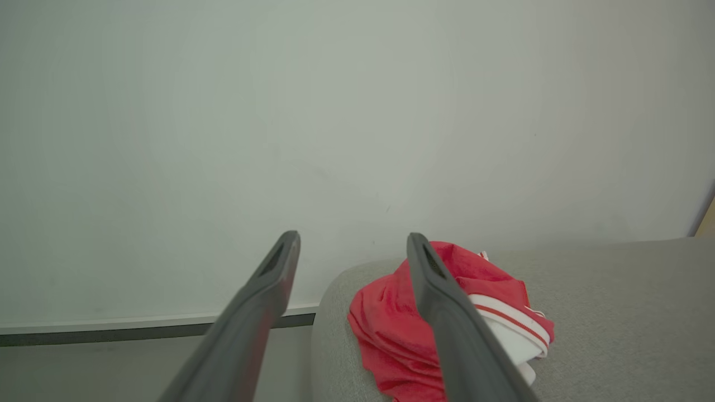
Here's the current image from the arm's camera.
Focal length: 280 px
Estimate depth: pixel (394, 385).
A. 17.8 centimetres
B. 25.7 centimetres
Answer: B. 25.7 centimetres
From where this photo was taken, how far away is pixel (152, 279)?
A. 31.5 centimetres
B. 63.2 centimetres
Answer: B. 63.2 centimetres
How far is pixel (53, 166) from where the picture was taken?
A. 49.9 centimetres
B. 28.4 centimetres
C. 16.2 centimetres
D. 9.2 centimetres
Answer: A. 49.9 centimetres
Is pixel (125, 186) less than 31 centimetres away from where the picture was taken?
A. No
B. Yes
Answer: A. No
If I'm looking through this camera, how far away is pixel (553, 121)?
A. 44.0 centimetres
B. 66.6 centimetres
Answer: B. 66.6 centimetres
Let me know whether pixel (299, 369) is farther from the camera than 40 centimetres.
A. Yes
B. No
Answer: A. Yes
